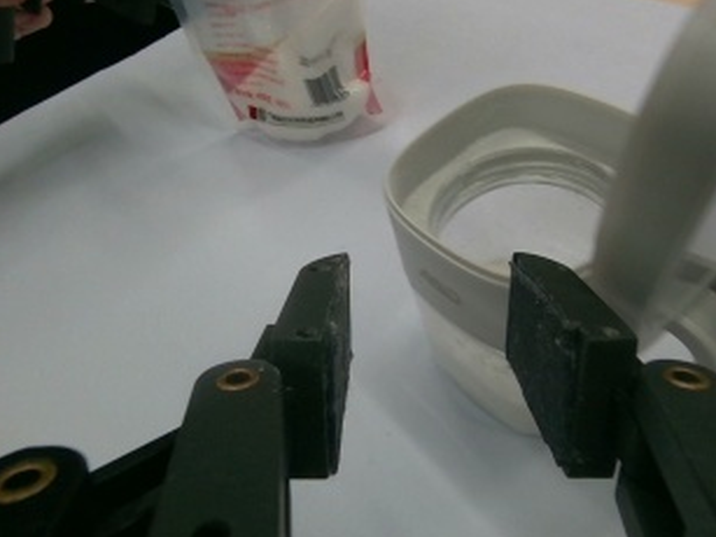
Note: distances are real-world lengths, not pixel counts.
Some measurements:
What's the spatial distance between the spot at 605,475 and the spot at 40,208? ~426 millimeters.
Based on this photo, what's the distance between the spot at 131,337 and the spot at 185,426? ~248 millimeters.
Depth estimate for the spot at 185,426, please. ~62 millimeters.
